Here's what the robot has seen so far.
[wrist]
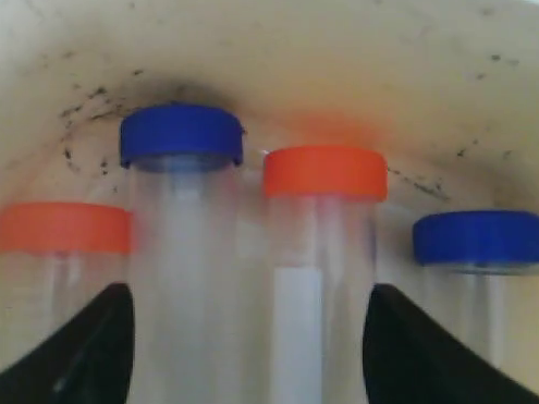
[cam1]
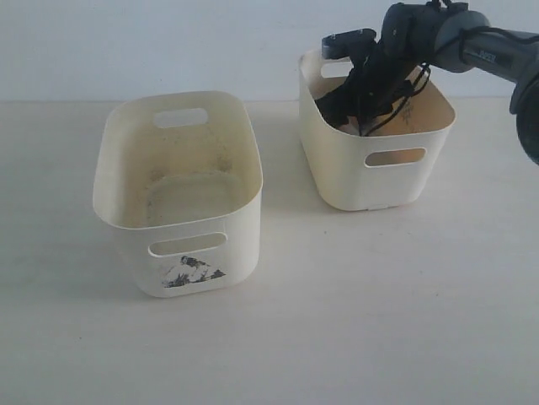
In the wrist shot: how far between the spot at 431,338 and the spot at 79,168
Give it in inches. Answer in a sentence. As the crow flies, the spot at 431,338 to the spot at 79,168 is 4.5 in.
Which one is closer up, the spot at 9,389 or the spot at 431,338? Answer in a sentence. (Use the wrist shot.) In the comparison between the spot at 9,389 and the spot at 431,338, the closer to the camera is the spot at 9,389.
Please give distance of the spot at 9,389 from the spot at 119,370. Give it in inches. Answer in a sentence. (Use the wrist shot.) The straight-line distance between the spot at 9,389 and the spot at 119,370 is 1.2 in.
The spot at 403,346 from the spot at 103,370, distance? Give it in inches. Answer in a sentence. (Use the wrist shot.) The real-world distance between the spot at 403,346 and the spot at 103,370 is approximately 2.1 in.
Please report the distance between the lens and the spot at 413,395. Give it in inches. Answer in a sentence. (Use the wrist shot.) The depth of the spot at 413,395 is 3.8 in.
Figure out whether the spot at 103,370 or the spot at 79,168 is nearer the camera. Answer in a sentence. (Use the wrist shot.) Of the spot at 79,168 and the spot at 103,370, the one in front from the camera's view is the spot at 103,370.
